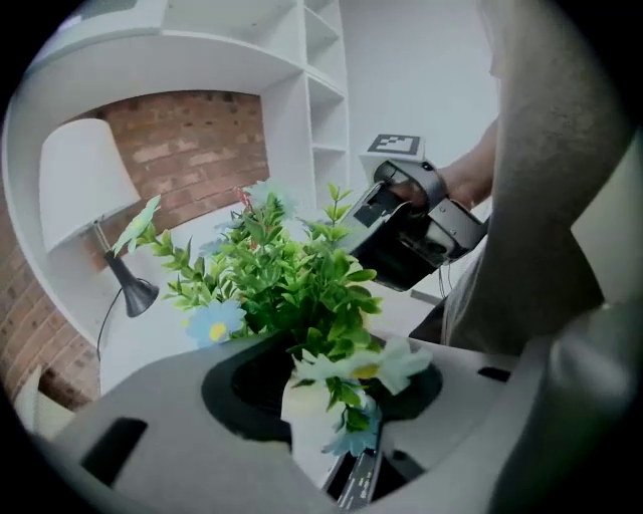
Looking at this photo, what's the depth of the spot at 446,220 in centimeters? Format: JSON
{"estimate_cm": 10.9}
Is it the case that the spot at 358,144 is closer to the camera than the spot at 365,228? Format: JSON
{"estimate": false}
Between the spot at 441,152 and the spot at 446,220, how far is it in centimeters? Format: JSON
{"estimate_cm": 79.8}
